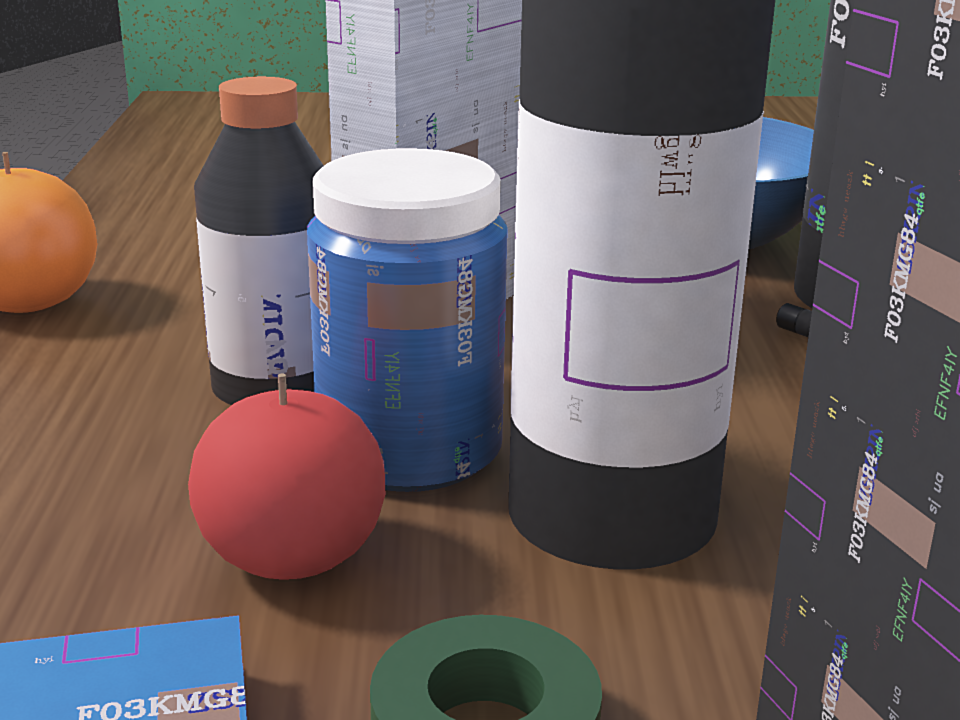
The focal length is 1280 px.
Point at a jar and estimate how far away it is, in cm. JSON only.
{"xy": [412, 307], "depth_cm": 43.7}
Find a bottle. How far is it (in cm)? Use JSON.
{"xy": [257, 241], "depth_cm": 50.0}
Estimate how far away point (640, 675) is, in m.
0.38
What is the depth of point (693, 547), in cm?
44.0
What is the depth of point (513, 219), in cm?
62.8
